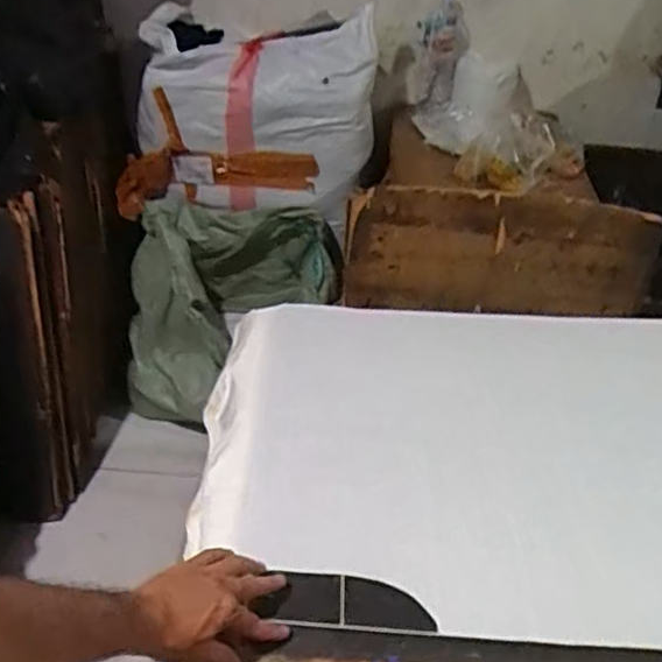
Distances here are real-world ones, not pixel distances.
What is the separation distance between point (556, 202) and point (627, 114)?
31.96 inches

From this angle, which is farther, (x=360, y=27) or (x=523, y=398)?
(x=360, y=27)

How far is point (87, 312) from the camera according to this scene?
6.290 feet

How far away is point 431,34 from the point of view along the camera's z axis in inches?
72.68

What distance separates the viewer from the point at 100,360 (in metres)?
2.03

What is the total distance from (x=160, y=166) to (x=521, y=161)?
0.91m

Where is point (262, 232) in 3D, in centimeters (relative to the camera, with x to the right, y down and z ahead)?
(-18.1, -26.1, 190.8)

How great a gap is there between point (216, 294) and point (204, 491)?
47.71 inches

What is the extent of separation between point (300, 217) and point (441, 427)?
97.1 cm

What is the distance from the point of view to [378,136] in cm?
182.9

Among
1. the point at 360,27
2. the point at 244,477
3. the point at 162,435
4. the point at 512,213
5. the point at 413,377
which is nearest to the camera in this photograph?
the point at 244,477

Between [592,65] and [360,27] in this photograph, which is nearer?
[360,27]

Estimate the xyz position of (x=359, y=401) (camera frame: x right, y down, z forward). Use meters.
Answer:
(0.039, 0.098, 1.002)

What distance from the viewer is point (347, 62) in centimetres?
170.2

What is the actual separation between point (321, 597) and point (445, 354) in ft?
1.54

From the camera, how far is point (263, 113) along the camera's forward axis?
5.704 feet

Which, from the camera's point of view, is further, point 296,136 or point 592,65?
point 592,65

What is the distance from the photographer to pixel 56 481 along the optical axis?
170.5 cm

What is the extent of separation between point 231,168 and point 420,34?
65.0cm

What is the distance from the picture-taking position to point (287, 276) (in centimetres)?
201.6

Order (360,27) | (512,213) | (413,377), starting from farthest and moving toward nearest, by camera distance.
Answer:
1. (360,27)
2. (512,213)
3. (413,377)

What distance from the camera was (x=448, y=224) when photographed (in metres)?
1.46

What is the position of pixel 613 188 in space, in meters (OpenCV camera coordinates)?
(0.857, -0.433, 2.201)
